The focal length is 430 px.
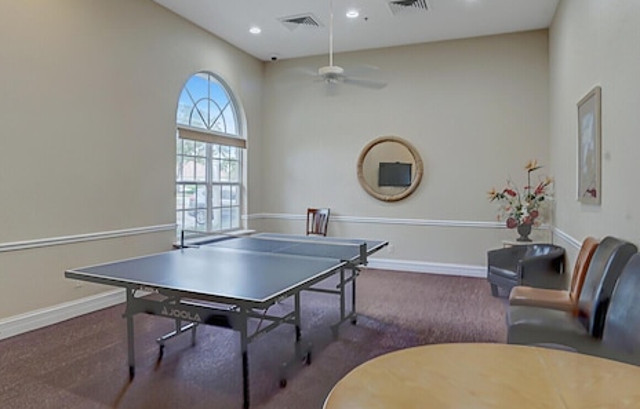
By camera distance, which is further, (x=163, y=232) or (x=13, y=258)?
(x=163, y=232)

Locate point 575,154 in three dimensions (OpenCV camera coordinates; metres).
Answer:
(2.33, -0.46, 4.07)

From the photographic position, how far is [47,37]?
3.55 metres

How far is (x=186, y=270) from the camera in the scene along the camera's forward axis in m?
2.69

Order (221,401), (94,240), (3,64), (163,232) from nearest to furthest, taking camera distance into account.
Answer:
1. (221,401)
2. (3,64)
3. (94,240)
4. (163,232)

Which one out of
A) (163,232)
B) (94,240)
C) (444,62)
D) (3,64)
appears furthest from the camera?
(444,62)

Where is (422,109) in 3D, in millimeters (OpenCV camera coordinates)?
(1465, -1384, 6231)

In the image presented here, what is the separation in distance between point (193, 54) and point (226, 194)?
82.2 inches

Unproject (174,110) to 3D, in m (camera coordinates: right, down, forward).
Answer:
(-1.77, -1.14, 5.02)

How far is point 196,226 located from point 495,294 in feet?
12.4

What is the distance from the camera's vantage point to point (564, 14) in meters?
4.51

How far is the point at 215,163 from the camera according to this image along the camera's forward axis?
19.9ft

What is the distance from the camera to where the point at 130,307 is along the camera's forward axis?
2.63 meters

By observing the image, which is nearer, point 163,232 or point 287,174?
point 163,232

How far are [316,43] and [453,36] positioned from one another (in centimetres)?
189

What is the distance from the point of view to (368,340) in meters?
3.53

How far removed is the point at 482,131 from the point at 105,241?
16.2 ft

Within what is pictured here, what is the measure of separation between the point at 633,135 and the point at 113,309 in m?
4.45

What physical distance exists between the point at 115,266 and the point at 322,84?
4.79 metres

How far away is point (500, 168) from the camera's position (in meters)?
5.95

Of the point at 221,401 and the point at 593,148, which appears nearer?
the point at 221,401

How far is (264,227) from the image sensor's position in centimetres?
715

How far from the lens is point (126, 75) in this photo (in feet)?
14.3
